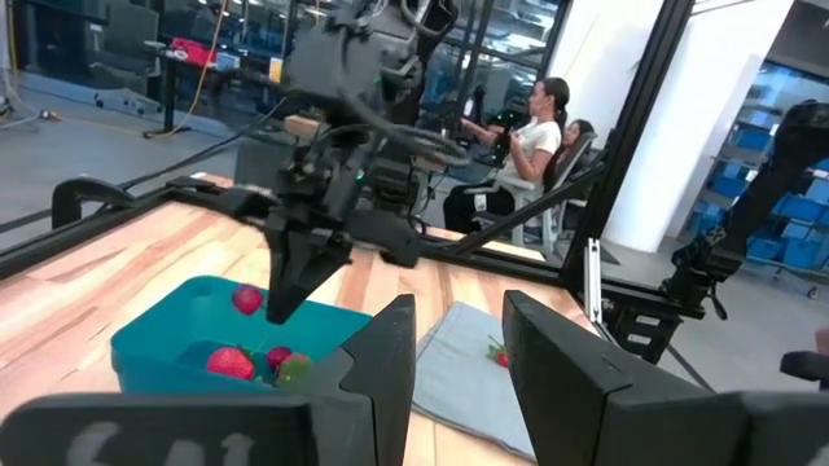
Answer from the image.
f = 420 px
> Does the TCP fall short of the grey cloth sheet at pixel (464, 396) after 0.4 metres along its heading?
Nope
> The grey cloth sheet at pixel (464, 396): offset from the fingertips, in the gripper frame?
Shift 3.5 centimetres to the right, 24.3 centimetres down and 24.9 centimetres forward.
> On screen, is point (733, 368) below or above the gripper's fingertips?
In the image, point (733, 368) is below the gripper's fingertips.
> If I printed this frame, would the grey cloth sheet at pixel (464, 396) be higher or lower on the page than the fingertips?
The grey cloth sheet at pixel (464, 396) is lower in the frame.
